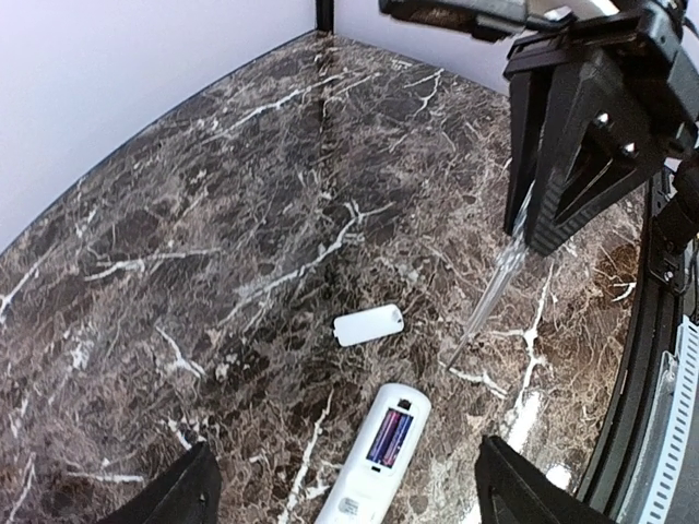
finger-to-white remote control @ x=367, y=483 gap	18.7 cm
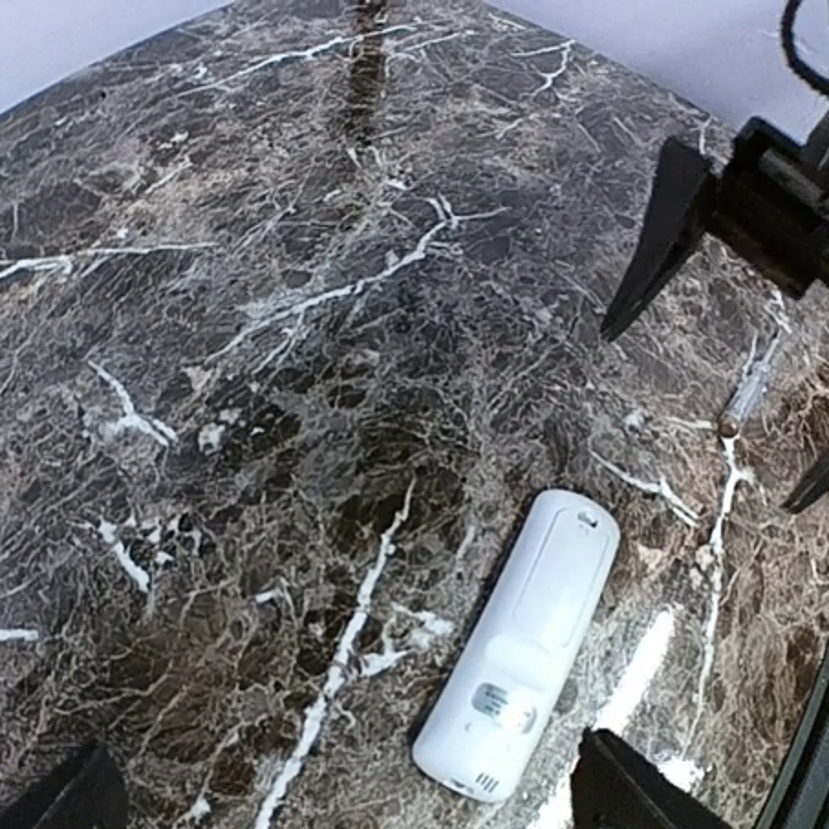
finger-to-white remote control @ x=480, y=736 gap	14.9 cm
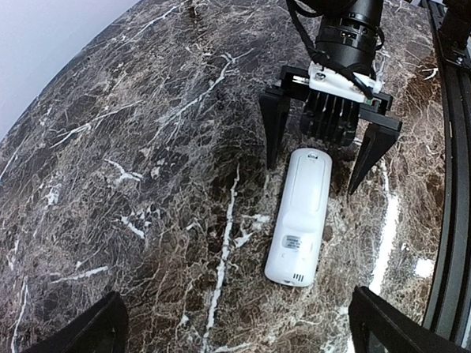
finger-to-white remote control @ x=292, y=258 gap	14.2 cm
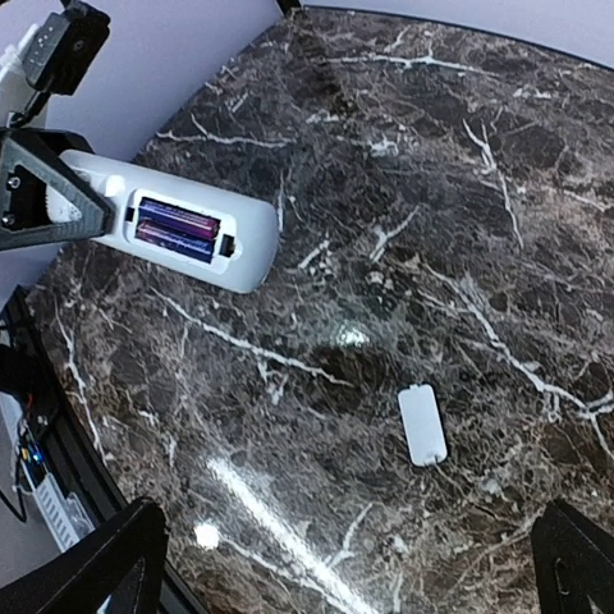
finger-to-purple battery @ x=196, y=224 gap	15.0 cm
